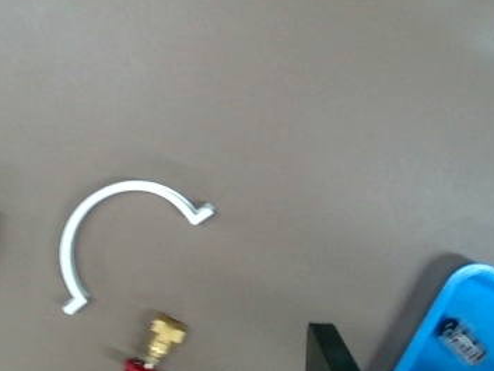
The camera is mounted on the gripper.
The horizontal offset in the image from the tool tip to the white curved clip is 2.4 cm to the right.
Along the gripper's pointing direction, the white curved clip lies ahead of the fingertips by 42.6 cm.
